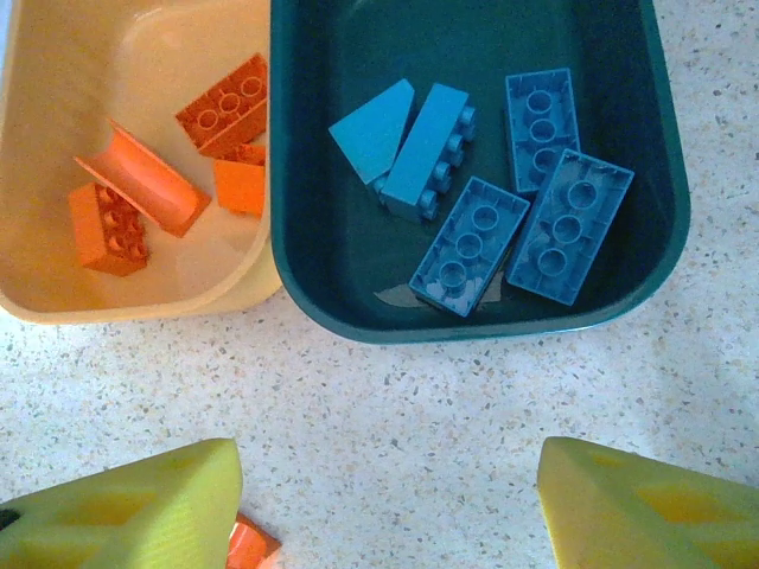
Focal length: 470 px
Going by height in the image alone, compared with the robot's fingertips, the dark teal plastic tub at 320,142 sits higher.
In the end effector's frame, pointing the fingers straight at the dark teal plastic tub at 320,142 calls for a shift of 0.035 m left and 0.032 m up.
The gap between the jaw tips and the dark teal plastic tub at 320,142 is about 0.197 m.
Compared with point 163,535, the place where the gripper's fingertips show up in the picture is higher.
